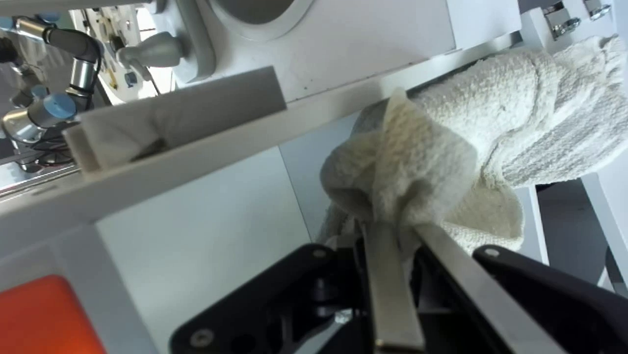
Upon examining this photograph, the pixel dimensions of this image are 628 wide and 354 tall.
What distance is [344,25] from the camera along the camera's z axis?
196 mm

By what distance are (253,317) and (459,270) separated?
5.8cm

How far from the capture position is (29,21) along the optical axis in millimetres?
1513

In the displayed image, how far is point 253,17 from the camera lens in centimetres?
24.9

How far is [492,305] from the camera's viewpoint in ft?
0.286

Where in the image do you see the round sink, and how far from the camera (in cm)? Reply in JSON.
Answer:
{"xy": [260, 32], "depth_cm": 24.8}

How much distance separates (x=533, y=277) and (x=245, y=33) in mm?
233

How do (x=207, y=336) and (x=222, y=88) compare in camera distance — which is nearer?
(x=207, y=336)

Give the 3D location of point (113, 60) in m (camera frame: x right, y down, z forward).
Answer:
(-1.163, -0.674, 2.064)

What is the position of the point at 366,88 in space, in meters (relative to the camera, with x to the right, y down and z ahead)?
(0.020, -0.036, 0.142)

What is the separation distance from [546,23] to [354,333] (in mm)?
236

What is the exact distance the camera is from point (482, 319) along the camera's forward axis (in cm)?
8.4

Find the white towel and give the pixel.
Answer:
(510, 108)

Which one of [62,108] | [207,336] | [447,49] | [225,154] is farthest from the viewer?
[62,108]

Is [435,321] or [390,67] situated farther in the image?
[390,67]

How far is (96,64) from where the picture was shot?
1712 mm

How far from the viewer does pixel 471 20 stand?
0.554ft

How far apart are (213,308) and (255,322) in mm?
13

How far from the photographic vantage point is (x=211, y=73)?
1.046ft
